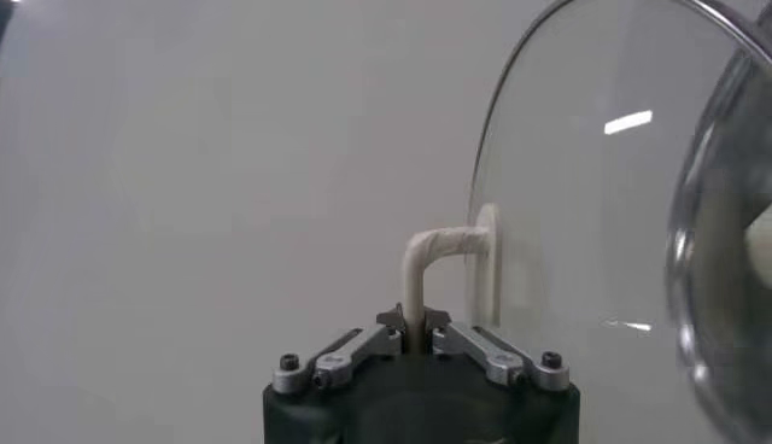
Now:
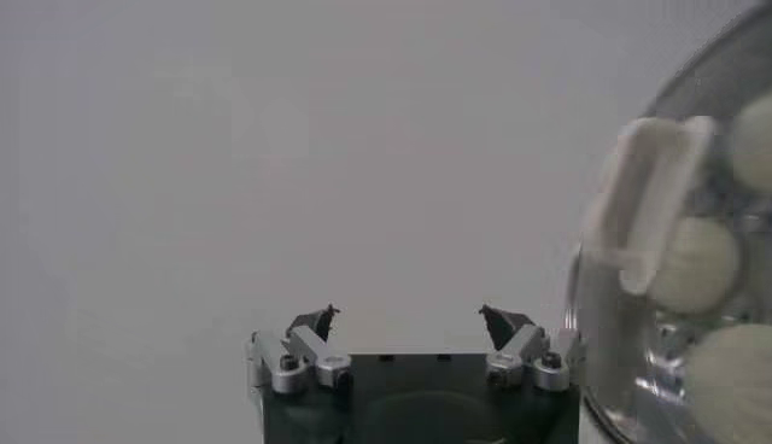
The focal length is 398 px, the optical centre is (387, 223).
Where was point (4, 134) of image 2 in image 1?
[78, 279]
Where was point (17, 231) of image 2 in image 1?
[102, 365]
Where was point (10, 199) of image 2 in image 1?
[91, 337]
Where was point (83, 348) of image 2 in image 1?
out of view
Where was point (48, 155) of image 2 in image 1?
[116, 288]
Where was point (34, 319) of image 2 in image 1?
out of view
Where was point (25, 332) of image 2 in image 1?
out of view
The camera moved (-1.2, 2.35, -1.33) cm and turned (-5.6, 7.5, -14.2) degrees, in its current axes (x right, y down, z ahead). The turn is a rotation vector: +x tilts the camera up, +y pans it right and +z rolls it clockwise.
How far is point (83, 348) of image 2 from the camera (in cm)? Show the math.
Same point in image 1: out of view, so can't triangulate
Depth by eye ≈ 48.3 cm
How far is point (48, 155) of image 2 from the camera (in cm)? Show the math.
Same point in image 1: (116, 288)
Lens distortion: small
Corrected for the turn = (116, 288) rotated by (5.6, -7.5, 14.2) degrees = (29, 172)
Parallax in x = 29 − 48 = -19 px
Pixels from centre = 29 − 387 = -358 px
Depth = (focal length × move right − pixels from centre × move ahead) ÷ parallax = (398 × (-1.2) − (-358) × (-1.33)) ÷ (-19) = (-477.6 − 476.14) ÷ (-19) = -953.74 ÷ (-19) = 50.2 cm
